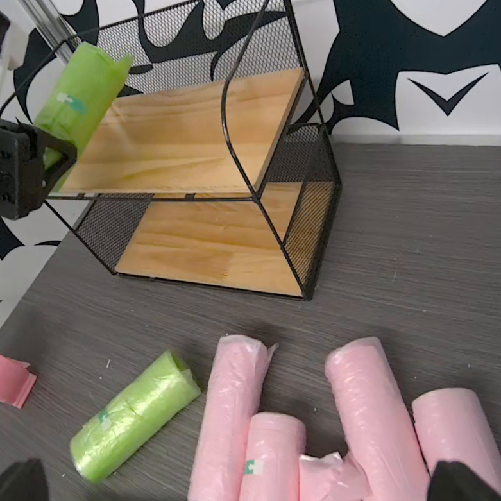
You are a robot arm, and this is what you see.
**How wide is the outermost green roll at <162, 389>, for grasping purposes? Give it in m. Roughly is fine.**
0.05 metres.

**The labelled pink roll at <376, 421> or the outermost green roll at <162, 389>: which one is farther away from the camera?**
The outermost green roll.

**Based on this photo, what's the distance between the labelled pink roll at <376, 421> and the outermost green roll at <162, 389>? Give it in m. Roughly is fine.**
0.21 metres.

